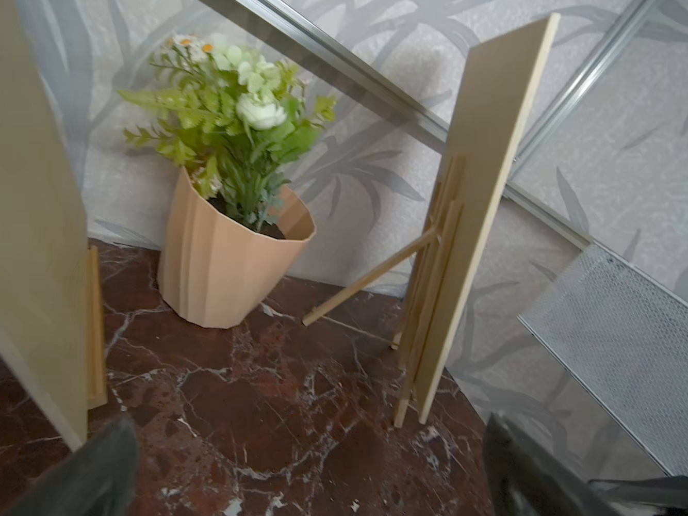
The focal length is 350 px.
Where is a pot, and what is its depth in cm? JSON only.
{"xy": [222, 265], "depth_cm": 42.9}
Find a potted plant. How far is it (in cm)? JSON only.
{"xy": [235, 126], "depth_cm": 35.7}
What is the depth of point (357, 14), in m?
0.519
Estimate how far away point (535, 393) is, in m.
0.705
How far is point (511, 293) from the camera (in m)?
0.779
